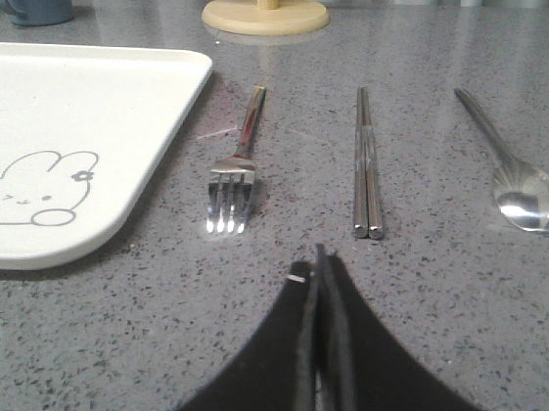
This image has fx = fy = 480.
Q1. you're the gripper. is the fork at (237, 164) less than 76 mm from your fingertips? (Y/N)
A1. N

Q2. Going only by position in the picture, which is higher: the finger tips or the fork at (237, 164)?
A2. the fork at (237, 164)

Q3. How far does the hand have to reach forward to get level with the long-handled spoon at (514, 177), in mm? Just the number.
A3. 166

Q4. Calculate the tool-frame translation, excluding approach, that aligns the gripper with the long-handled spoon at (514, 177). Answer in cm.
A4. right by 11.5 and down by 3.6

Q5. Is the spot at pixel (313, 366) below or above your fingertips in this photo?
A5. below

